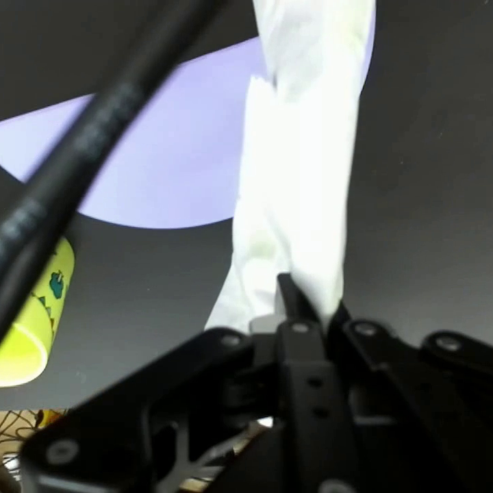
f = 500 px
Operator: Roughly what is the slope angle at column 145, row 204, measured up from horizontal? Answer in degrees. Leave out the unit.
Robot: 1
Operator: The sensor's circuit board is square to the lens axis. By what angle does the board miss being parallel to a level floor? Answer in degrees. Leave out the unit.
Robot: 43
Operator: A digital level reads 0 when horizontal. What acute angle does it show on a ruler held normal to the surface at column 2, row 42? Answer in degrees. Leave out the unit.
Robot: 90
